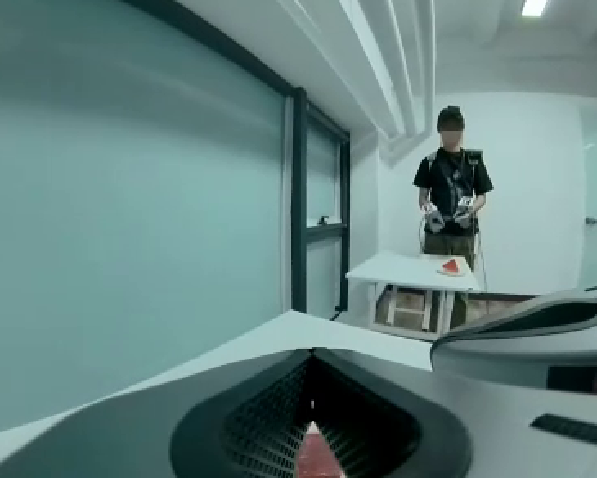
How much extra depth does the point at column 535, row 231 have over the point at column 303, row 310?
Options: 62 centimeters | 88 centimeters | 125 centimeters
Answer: 62 centimeters
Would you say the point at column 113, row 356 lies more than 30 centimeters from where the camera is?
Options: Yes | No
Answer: Yes
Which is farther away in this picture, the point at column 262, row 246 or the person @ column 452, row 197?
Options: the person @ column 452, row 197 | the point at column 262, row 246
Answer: the person @ column 452, row 197
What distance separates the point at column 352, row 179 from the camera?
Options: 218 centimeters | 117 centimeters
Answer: 218 centimeters
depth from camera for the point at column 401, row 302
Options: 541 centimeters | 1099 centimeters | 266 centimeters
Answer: 266 centimeters
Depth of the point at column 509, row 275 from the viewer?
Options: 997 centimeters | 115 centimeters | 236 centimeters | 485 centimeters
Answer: 236 centimeters
